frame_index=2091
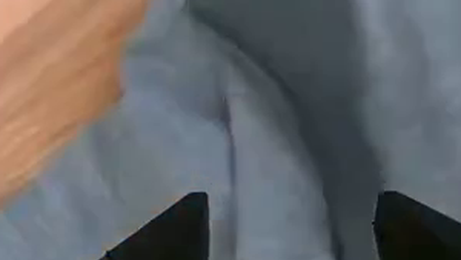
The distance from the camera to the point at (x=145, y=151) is 17.0 cm.
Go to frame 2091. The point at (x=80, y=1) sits 17.0 cm from the camera.
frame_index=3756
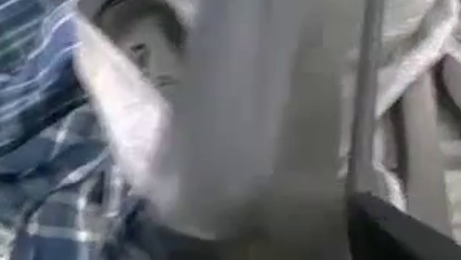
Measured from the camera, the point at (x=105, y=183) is 27.4 cm away.
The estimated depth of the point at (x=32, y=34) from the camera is 30.2 cm.
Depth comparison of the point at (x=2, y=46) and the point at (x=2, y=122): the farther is the point at (x=2, y=46).
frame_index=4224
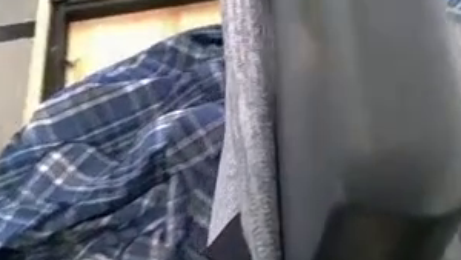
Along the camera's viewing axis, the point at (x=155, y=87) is 52.4 cm out.
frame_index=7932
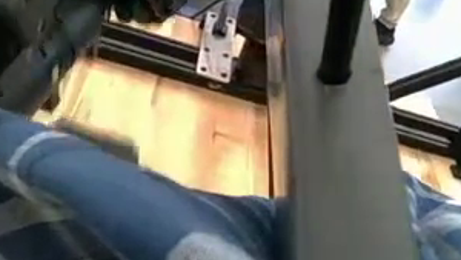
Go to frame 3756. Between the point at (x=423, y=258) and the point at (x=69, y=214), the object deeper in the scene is the point at (x=69, y=214).
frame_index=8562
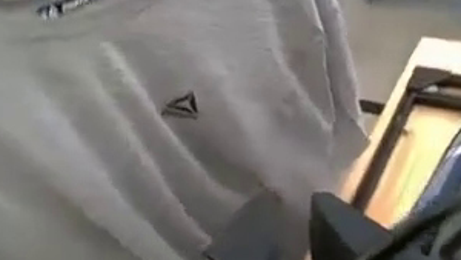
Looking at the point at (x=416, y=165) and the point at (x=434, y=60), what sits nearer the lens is the point at (x=416, y=165).
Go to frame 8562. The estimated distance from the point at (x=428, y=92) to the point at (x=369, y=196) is 22.5 cm.
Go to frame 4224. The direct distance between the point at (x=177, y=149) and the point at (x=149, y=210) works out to 6.2 cm.
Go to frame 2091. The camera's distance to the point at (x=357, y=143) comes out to 17.1 cm.
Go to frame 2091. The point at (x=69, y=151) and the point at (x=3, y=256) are 4.3 cm apart.
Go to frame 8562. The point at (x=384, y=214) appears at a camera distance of 66.8 cm.
